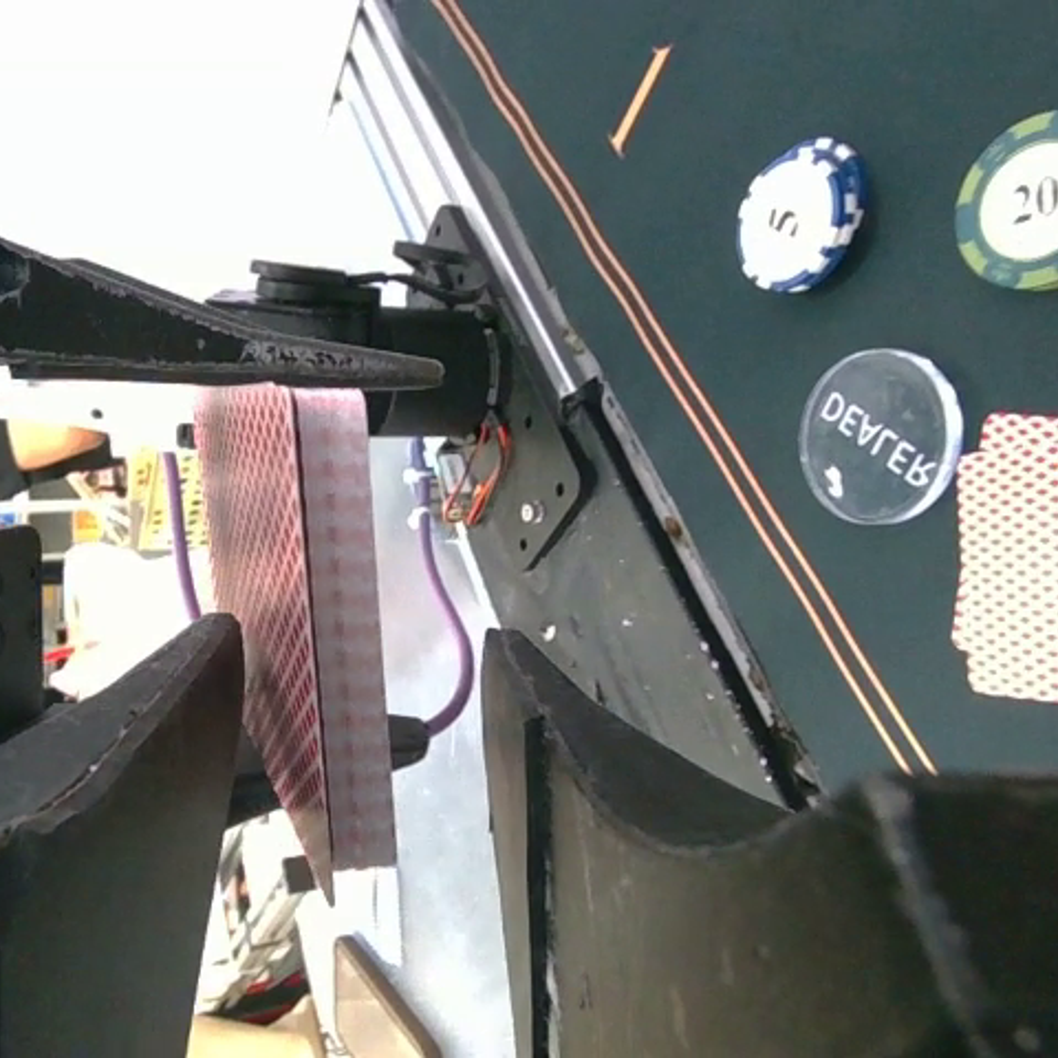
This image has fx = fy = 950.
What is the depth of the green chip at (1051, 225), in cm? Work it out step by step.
Physical size ≈ 4.1 cm
Edge pixels: (1051, 111), (1051, 289)
Size in pixels = 289 - 111 = 178 px
Depth = focal length * physical size / size in pixels = 950 * 4.1 / 178 = 21.9 cm
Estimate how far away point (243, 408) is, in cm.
14.3
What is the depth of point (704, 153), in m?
0.333
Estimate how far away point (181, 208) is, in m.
0.715
